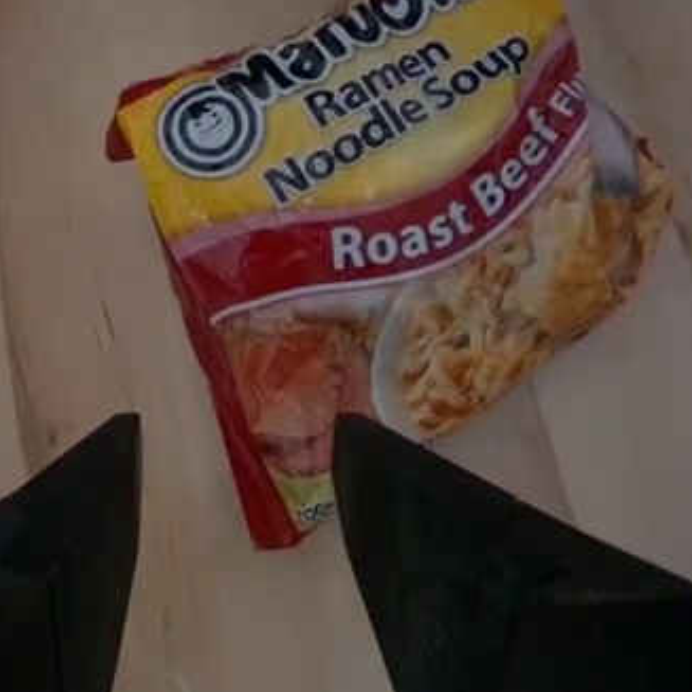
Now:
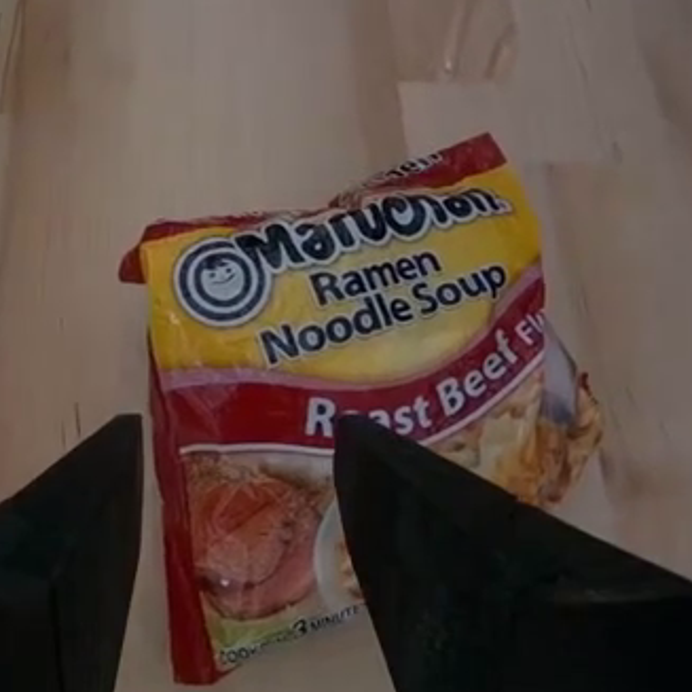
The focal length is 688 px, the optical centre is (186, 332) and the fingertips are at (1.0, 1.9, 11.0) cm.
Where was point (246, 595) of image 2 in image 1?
[311, 450]
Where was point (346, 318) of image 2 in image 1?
[353, 134]
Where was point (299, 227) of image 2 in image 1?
[283, 50]
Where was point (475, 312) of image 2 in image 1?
[499, 94]
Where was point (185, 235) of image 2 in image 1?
[161, 91]
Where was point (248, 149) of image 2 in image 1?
out of view
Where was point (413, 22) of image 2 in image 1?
out of view
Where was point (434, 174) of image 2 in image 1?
out of view
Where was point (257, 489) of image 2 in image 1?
[295, 340]
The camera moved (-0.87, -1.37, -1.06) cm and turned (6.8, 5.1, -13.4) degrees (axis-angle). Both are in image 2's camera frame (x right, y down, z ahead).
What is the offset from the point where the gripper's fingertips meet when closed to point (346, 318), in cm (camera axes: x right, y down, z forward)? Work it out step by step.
Match in image 1: (353, 134)
Lens distortion: small
Without the rotation = (353, 134) rotated by (-6.8, -5.1, 13.4) degrees = (317, 257)
Shift in y = 257 - 318 = -61 px
Pixels from centre = 257 - 332 = -75 px
Depth = (focal length * move down - pixels from centre * move ahead) / shift = (688 * (-1.37) - (-75) * (-1.06)) / (-61) = (-942.56 - 79.5) / (-61) = -1022.06 / (-61) = 16.8 cm
Right of the camera = (x - centre x) * depth / focal length = (346 - 186) * 16.8 / 688 = 3.9 cm
Down from the camera = (y - centre y) * depth / focal length = (318 - 332) * 16.8 / 688 = -0.3 cm
From the fingertips = (right, down, depth) - fingertips = (3.9, -0.3, 16.8) - (1.0, 1.9, 11.0) = (2.9, -2.2, 5.8) cm
If I closed now, would that point be between the fingertips? no
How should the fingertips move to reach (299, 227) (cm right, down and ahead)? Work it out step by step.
Match in image 1: (283, 50)
Lens distortion: small
Without the rotation = (283, 50) rotated by (-6.8, -5.1, 13.4) degrees = (269, 165)
Shift in y = 165 - 227 = -62 px
Pixels from centre = 165 - 332 = -167 px
Depth = (focal length * move down - pixels from centre * move ahead) / shift = (688 * (-1.37) - (-167) * (-1.06)) / (-62) = (-942.56 - 177.02) / (-62) = -1119.58 / (-62) = 18.1 cm
Right of the camera = (x - centre x) * depth / focal length = (299 - 186) * 18.1 / 688 = 3.0 cm
Down from the camera = (y - centre y) * depth / focal length = (227 - 332) * 18.1 / 688 = -2.8 cm
From the fingertips = (right, down, depth) - fingertips = (3.0, -2.8, 18.1) - (1.0, 1.9, 11.0) = (2.0, -4.7, 7.1) cm
If I closed now, would that point be between the fingertips? no
